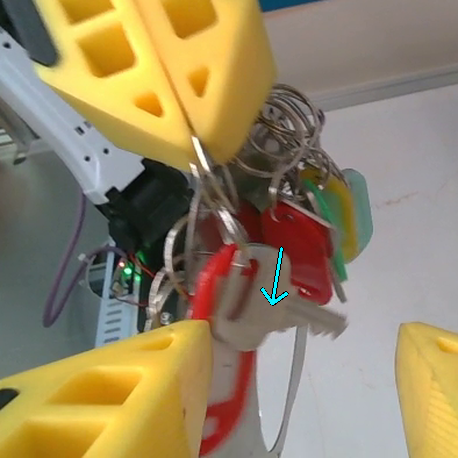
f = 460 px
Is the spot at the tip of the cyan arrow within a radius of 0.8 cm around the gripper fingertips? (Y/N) N.
